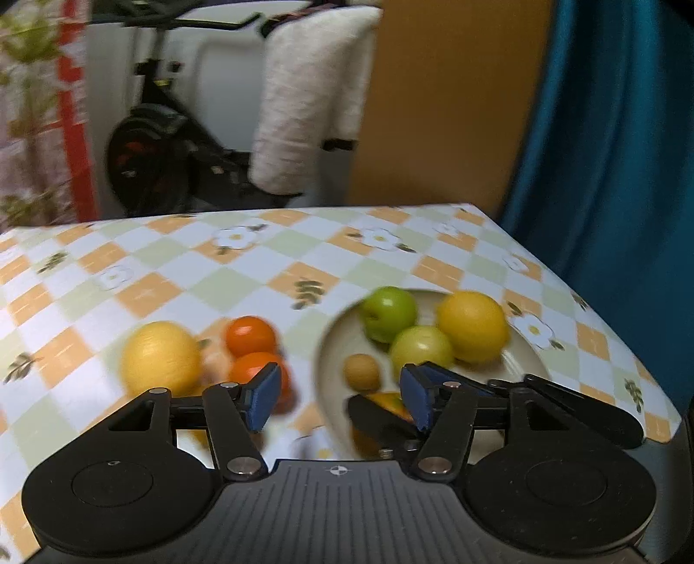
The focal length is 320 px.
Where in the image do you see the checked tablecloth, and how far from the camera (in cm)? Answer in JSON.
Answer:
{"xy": [182, 277], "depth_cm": 30.6}

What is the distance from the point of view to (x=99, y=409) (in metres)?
0.18

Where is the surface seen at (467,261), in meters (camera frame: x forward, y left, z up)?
(0.403, -0.166, 0.043)

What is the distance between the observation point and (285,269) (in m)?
0.34

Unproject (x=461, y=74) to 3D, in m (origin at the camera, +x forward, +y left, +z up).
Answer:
(0.452, -0.215, 0.390)

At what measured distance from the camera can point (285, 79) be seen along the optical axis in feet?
2.08

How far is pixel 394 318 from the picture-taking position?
240mm

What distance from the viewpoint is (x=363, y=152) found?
59.0 cm

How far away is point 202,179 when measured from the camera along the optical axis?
105.4cm

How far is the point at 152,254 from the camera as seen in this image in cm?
33.0

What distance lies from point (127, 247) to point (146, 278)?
0.260ft

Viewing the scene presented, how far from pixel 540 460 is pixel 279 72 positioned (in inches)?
32.99

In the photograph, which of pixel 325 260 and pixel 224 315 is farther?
pixel 325 260

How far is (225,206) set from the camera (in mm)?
1064

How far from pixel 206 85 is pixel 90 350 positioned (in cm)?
129.6

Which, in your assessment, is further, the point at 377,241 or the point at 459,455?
the point at 377,241

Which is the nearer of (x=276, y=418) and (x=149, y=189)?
(x=276, y=418)

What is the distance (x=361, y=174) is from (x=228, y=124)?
874 mm
